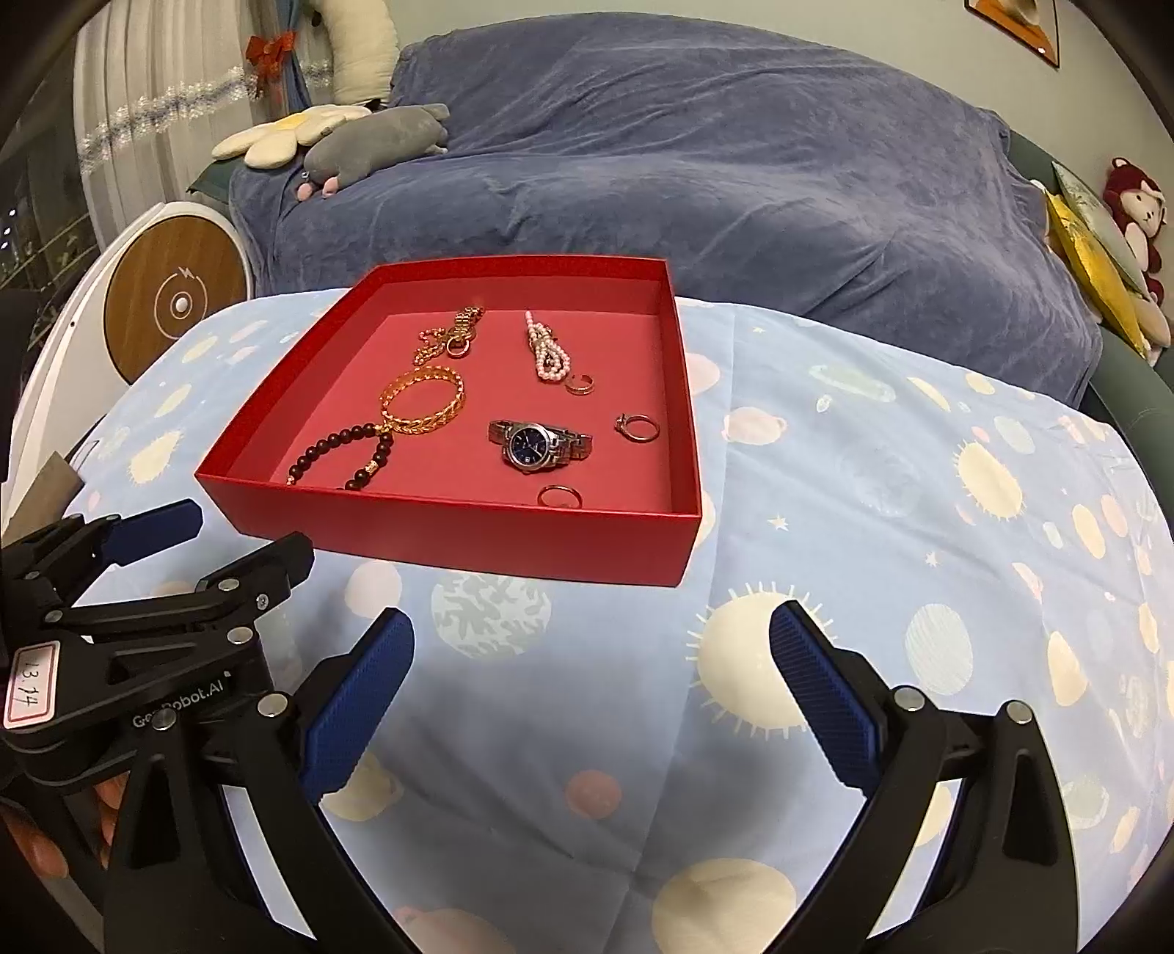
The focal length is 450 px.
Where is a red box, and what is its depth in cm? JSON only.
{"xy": [470, 540], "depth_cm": 17.0}
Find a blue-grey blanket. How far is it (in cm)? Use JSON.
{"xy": [734, 169], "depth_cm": 77.3}
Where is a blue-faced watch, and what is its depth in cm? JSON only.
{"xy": [536, 445], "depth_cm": 22.3}
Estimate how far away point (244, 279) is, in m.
0.842
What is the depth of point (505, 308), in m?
0.344
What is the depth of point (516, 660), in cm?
16.4
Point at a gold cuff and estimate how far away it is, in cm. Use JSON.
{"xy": [424, 402], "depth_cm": 26.8}
